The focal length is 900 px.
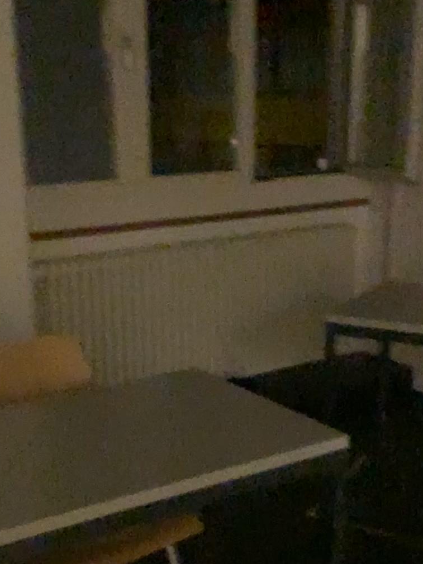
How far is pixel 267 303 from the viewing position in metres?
4.05

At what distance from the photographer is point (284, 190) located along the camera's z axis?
4.19 meters

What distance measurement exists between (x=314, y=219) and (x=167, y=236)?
2.80ft

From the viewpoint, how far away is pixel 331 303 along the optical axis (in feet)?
13.9

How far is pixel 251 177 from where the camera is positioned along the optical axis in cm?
412

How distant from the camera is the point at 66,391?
228 centimetres

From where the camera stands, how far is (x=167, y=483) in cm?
167

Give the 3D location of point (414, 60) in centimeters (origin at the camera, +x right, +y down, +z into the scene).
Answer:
(90, -98, 408)

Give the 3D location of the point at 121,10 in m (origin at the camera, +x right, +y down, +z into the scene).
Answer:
(-0.35, -1.06, 3.59)

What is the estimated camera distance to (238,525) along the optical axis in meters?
2.99

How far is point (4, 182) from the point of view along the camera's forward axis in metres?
2.83

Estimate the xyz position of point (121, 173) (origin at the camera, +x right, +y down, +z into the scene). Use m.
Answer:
(-0.37, -0.44, 3.71)

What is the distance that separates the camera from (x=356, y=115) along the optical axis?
440cm
